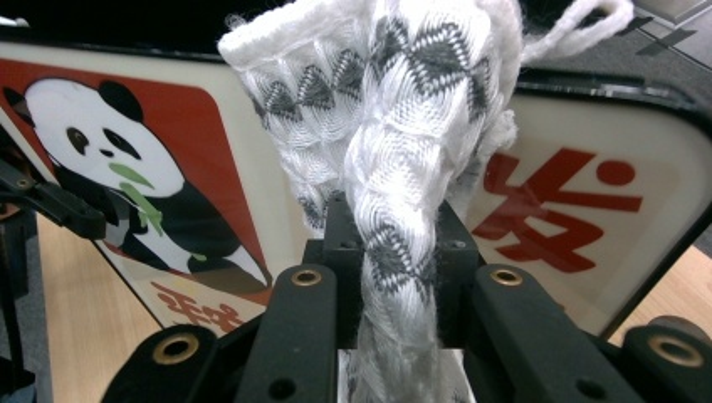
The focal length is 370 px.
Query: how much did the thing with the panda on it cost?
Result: can't tell from the photo
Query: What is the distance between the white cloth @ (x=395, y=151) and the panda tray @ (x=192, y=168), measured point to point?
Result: 11.8 centimetres
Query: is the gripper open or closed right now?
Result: it looks closed, pinching the patterned fabric between its fingers.
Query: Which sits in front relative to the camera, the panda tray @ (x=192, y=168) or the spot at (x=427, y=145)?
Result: the spot at (x=427, y=145)
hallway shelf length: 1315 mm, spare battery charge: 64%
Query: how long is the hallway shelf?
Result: the hallway shelf is 1315 mm long.
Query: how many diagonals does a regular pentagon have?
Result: a regular pentagon has five diagonals.
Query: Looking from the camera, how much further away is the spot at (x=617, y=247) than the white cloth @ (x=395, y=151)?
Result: 3.8 centimetres
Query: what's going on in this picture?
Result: a black gripper is holding a bunched-up white and grey patterned fabric in front of a cream panel with a panda picture and red characters, with a light wood surface below.
